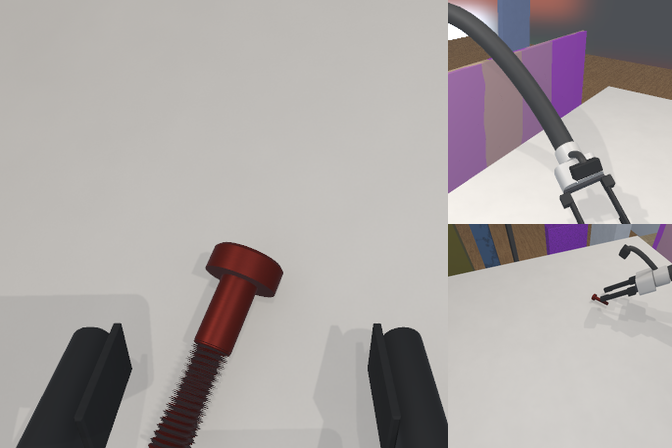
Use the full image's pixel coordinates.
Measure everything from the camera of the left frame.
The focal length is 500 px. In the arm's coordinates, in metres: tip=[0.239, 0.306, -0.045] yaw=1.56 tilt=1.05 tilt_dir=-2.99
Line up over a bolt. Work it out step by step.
Bolt: at (215, 340)
Spot straight below the gripper: (274, 363)
Gap right in the image ≈ -0.012 m
Gap up in the image ≈ 0.004 m
Image right, in the arm's axes = (cos(yaw), sin(yaw)) = (cos(1.56), sin(1.56)) = (0.011, 1.000)
Image up, in the arm's axes = (-sin(yaw), cos(yaw)) = (-1.000, 0.011)
Move = gap right × image right + gap up × image up = -0.012 × (0.011, 1.000) + 0.004 × (-1.000, 0.011) = (-0.004, -0.012) m
Goal = tip + move = (0.239, 0.306) + (-0.004, -0.012) = (0.235, 0.294) m
Distance to move = √((-0.004)² + (-0.012)²) = 0.013 m
Lined up before moving (within 0.02 m)? 0.013 < 0.02, so yes
